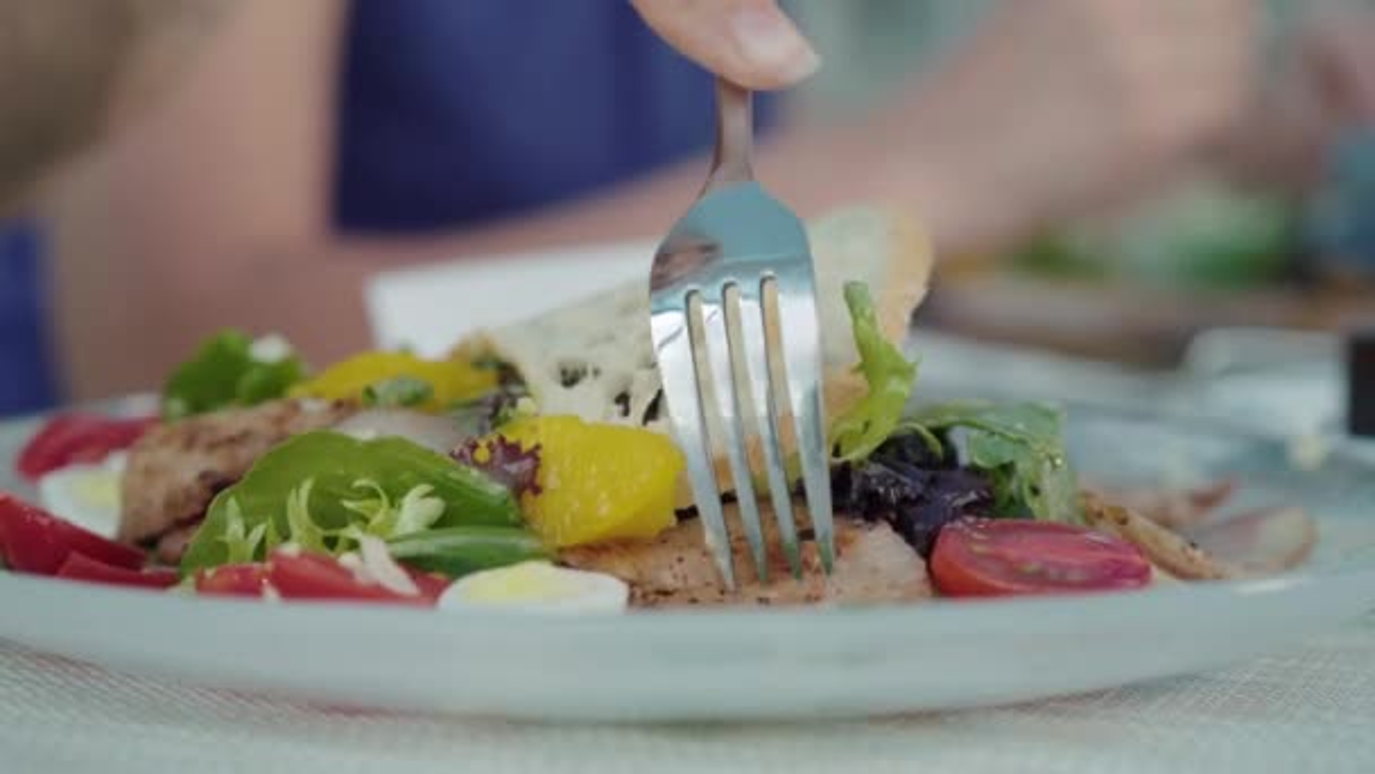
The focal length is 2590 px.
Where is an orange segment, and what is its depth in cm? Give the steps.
Pixel: (598, 480)
Edges: (500, 433), (672, 496)
Size in the image = √((672 - 500)² + (496 - 433)²) = 183 px
True size ≈ 2.8 cm
Depth = focal length · true size / size in the image = 2590 · 2.8 / 183 = 39.6 cm
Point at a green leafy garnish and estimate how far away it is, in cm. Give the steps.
Pixel: (344, 499)
Edges: (209, 517), (507, 489)
Size in the image = √((507 - 209)² + (517 - 489)²) = 299 px
True size ≈ 4.7 cm
Depth = focal length · true size / size in the image = 2590 · 4.7 / 299 = 40.7 cm
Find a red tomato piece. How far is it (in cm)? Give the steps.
Pixel: (1032, 560)
Edges: (932, 555), (1149, 564)
Size in the image = √((1149 - 932)² + (564 - 555)²) = 217 px
True size ≈ 3.2 cm
Depth = focal length · true size / size in the image = 2590 · 3.2 / 217 = 38.2 cm
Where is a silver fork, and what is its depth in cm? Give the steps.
Pixel: (740, 347)
Edges: (718, 80), (767, 578)
Size in the image = √((767 - 718)² + (578 - 80)²) = 500 px
True size ≈ 7.7 cm
Depth = focal length · true size / size in the image = 2590 · 7.7 / 500 = 39.9 cm
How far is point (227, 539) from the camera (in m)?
0.399
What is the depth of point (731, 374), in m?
0.394
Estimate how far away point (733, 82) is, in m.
0.424
